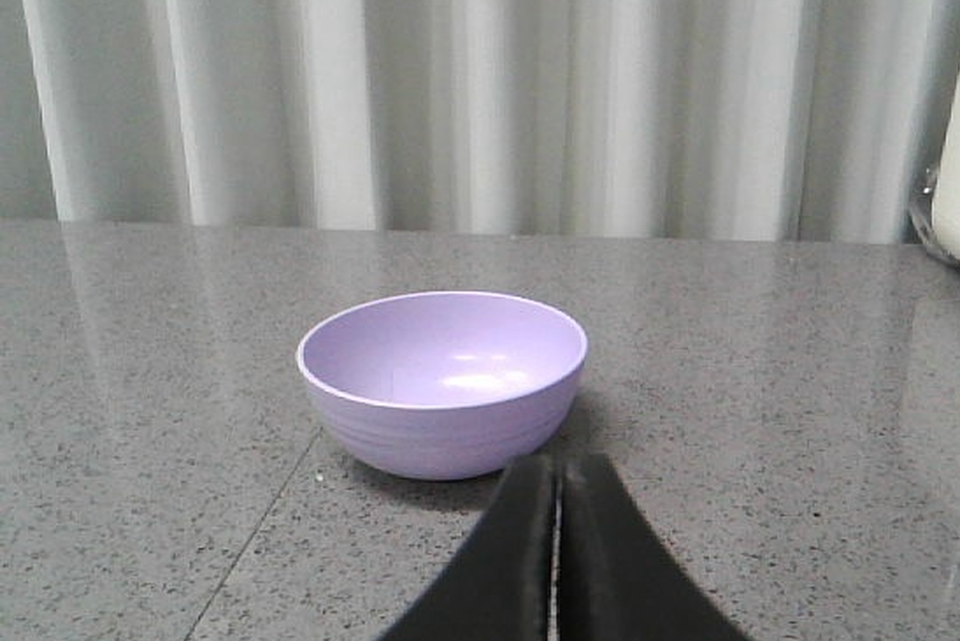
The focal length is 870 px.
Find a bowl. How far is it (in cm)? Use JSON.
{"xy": [439, 385], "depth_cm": 45.2}
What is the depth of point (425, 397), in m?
0.446
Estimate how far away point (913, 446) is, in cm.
43.3
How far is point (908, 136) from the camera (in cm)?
73.8
